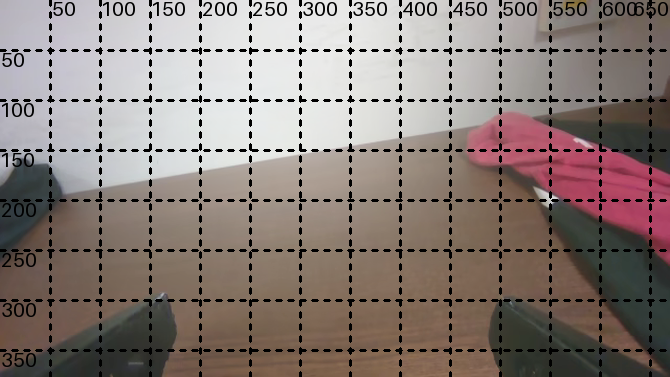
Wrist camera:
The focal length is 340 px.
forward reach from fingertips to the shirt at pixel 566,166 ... 28.5 cm.
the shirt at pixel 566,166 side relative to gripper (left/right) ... Right.
